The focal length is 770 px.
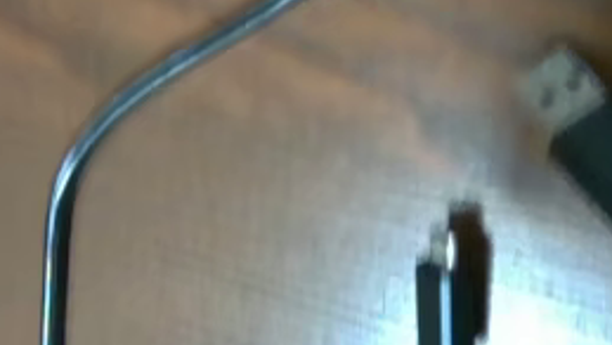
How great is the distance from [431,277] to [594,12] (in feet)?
0.185

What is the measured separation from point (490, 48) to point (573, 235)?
0.037 m

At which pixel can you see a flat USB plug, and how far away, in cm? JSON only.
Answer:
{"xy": [610, 142], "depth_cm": 11.7}

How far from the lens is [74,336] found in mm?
193

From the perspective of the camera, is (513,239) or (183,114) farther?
(183,114)

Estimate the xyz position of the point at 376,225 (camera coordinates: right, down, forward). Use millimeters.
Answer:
(14, 10, 151)

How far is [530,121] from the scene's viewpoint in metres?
0.134

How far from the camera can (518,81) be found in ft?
0.438

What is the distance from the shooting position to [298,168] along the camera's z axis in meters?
0.157

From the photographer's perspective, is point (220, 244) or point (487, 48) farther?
point (220, 244)

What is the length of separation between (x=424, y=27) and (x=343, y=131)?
1.01 inches

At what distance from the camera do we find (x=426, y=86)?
142mm

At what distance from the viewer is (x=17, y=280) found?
197 millimetres

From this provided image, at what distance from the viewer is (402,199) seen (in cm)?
14.8

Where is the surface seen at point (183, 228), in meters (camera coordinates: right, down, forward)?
(-0.025, 0.012, 0.173)

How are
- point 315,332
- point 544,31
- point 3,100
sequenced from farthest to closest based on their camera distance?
point 3,100 > point 315,332 > point 544,31

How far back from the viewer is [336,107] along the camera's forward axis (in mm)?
151

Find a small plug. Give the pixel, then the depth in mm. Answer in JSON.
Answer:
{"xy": [452, 287], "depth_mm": 142}

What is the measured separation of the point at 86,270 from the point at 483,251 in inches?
3.73
